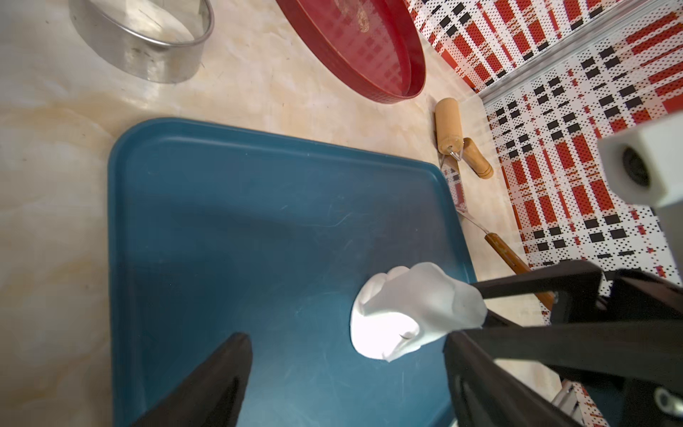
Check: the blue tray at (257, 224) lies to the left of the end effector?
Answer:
Yes.
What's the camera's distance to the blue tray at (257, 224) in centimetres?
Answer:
17.0 centimeters.
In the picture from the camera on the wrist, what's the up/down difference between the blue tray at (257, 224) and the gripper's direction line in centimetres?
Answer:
0.3 centimeters up.
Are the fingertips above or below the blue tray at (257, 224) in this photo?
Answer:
Below.
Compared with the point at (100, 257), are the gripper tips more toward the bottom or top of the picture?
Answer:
Bottom.
